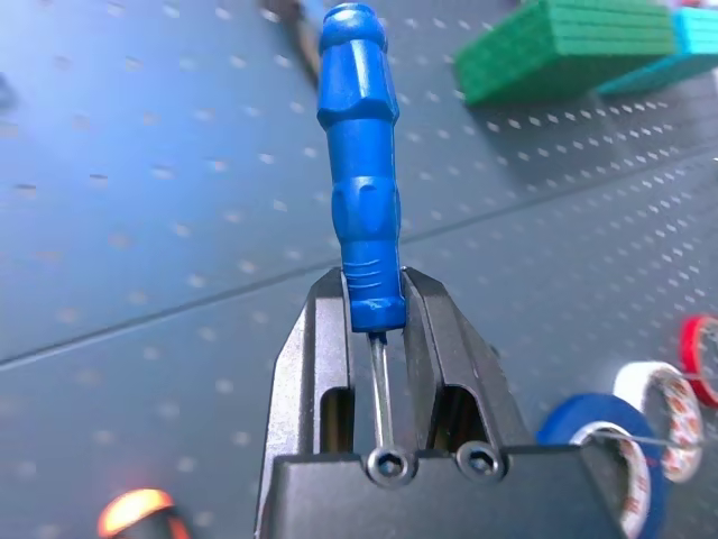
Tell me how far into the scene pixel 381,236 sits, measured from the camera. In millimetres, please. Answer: 117 millimetres.
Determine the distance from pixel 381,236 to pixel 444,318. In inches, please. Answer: 1.1 inches.
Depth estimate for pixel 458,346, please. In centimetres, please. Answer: 9.5 centimetres.
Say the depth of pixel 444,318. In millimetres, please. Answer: 103 millimetres.
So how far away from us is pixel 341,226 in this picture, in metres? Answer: 0.119 metres.
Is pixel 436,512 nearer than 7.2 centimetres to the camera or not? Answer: Yes.
